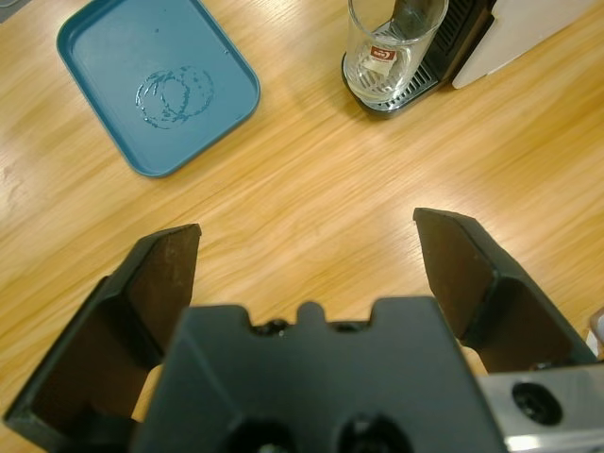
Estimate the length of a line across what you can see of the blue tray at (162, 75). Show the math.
Physical span: about 17.0 cm
Edge pixels: (96, 112), (217, 25)
Span in pixels = sqrt((217 - 96)^2 + (112 - 25)^2) = 149 px
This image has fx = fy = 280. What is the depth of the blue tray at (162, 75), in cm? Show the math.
Distance from the camera = focal length * physical span / span in pixels = 280 * 17.0 / 149 = 31.9 cm
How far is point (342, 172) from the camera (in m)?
0.30
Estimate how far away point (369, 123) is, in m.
0.30
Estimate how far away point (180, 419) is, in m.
0.04
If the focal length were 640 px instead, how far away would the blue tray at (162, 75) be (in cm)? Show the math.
Distance from the camera = focal length * physical span / span in pixels = 640 * 17.0 / 149 = 73.0 cm
